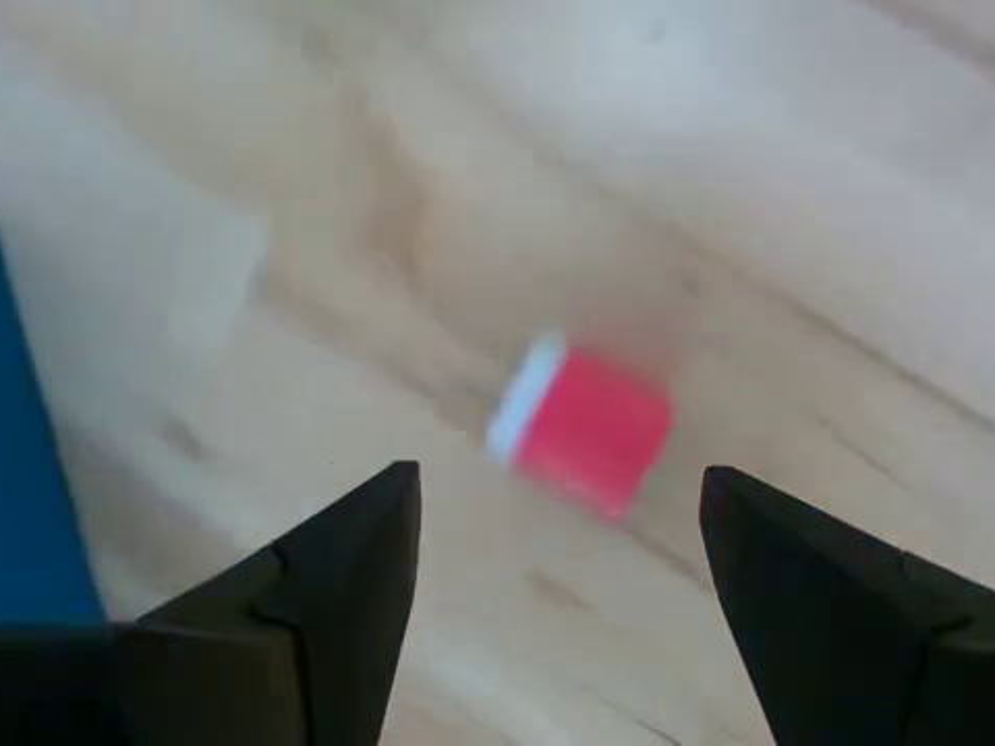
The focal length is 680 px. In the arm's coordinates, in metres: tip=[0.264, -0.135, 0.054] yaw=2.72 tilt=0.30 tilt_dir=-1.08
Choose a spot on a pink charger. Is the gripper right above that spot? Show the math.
Pink charger: at (579, 425)
Where the gripper would land: (589, 435)
Gap right in the picture ≈ -0.002 m
Gap up in the picture ≈ 0.001 m
Picture right, in the arm's axes = (cos(yaw), sin(yaw)) = (cos(2.72), sin(2.72)) = (-0.912, 0.409)
Picture up, in the arm's axes = (-sin(yaw), cos(yaw)) = (-0.409, -0.912)
Move = gap right × picture right + gap up × picture up = -0.002 × (-0.912, 0.409) + 0.001 × (-0.409, -0.912) = (0.001, -0.002) m
Goal = tip + move = (0.264, -0.135) + (0.001, -0.002) = (0.265, -0.137) m
Length of the move = √(0.001² + (-0.002)²) = 0.002 m
Lined up (within 0.02 m)? 0.002 < 0.02, so yes
